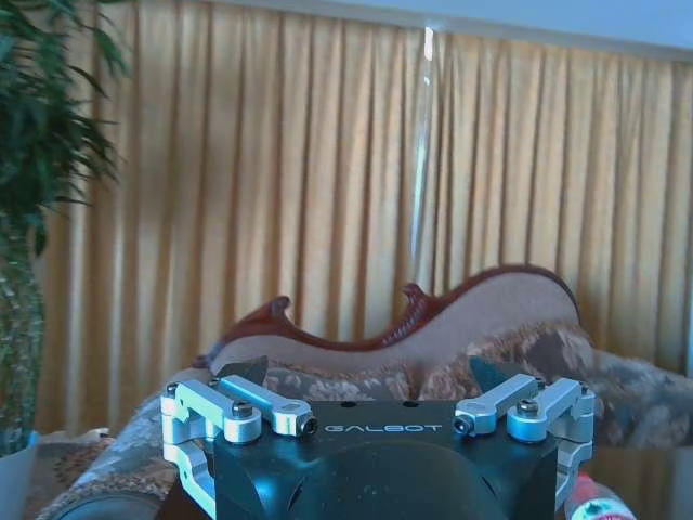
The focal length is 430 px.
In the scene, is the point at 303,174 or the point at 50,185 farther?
the point at 303,174

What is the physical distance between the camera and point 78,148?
1.623 metres

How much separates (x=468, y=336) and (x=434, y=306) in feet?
0.660

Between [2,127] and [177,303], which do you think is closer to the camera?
[2,127]

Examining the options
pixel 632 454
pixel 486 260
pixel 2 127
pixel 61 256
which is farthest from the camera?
pixel 486 260

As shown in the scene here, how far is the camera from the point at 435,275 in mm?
2434

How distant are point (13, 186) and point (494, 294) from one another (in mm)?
1882

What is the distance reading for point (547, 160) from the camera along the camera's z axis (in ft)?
8.264

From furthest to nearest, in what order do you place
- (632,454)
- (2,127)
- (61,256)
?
(61,256)
(2,127)
(632,454)

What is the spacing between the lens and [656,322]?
8.589 ft

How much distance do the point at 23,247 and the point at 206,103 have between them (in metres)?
1.123

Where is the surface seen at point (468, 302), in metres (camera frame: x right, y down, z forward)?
(0.529, 0.161, 1.876)

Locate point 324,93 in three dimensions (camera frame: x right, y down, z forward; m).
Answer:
(-0.129, -0.934, 2.300)

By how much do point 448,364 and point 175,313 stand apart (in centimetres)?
145.4

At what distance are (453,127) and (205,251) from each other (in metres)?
1.548

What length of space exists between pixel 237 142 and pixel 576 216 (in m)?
2.018

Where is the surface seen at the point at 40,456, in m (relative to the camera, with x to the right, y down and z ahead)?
(-1.497, 0.927, 2.059)

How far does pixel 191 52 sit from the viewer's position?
219.8cm

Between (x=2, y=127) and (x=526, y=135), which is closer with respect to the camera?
(x=2, y=127)

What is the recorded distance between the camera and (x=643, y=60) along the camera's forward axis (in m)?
2.584

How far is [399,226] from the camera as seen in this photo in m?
2.366

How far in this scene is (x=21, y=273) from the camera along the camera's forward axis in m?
1.549

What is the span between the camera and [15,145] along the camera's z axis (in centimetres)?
142.8
